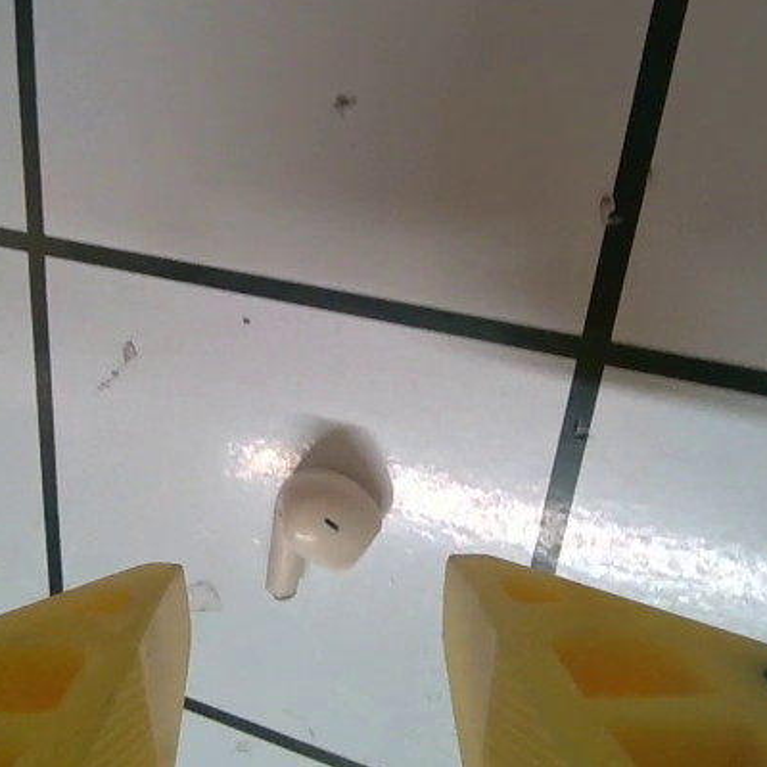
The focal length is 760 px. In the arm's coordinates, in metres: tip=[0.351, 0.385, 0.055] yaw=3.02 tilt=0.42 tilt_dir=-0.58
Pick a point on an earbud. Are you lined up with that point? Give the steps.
Earbud: at (325, 522)
Going straight down, the gripper lands at: (399, 460)
Gap right in the picture ~ -0.012 m
Gap up in the picture ~ -0.014 m
Picture right, in the arm's axes = (cos(yaw), sin(yaw)) = (cos(3.02), sin(3.02)) = (-0.993, 0.121)
Picture up, in the arm's axes = (-sin(yaw), cos(yaw)) = (-0.121, -0.993)
Move = gap right * picture right + gap up * picture up = -0.012 * (-0.993, 0.121) + (-0.014) * (-0.121, -0.993) = (0.014, 0.012) m
Target = tip + move = (0.351, 0.385) + (0.014, 0.012) = (0.365, 0.397) m
Distance to move = sqrt(0.014**2 + 0.012**2) = 0.018 m
Lined up (within 0.02 m)? 0.018 < 0.02, so yes
